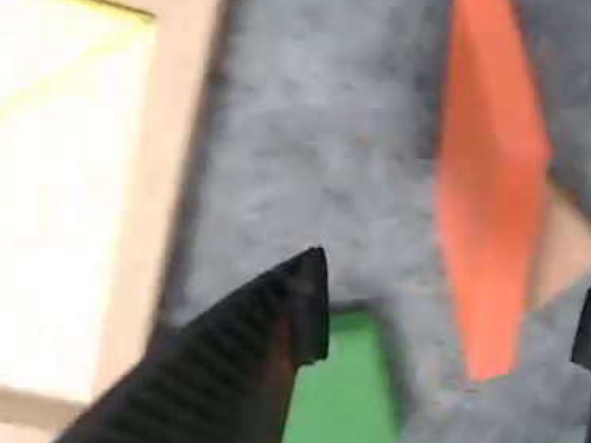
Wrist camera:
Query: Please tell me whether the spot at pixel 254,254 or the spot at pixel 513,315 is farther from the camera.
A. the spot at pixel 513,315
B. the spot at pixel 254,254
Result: B.
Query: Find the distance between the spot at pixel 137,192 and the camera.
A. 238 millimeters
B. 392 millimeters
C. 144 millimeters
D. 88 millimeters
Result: C.
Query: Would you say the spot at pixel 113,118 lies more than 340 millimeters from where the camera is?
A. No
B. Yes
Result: A.
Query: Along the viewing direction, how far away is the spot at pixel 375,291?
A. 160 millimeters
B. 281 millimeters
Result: A.
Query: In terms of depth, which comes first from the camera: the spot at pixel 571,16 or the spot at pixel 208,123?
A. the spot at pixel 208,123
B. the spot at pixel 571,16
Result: B.
